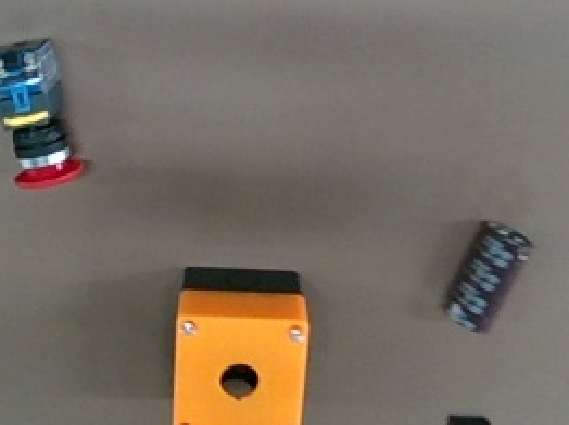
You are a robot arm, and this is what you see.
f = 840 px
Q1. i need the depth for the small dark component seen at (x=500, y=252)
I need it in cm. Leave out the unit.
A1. 48.9

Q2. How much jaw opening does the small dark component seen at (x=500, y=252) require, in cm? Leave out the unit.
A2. 3.1

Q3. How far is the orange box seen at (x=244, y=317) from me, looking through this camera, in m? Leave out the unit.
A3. 0.457

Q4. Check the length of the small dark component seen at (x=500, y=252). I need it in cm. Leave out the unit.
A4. 6.6

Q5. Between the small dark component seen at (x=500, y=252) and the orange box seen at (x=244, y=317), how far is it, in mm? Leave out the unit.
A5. 155

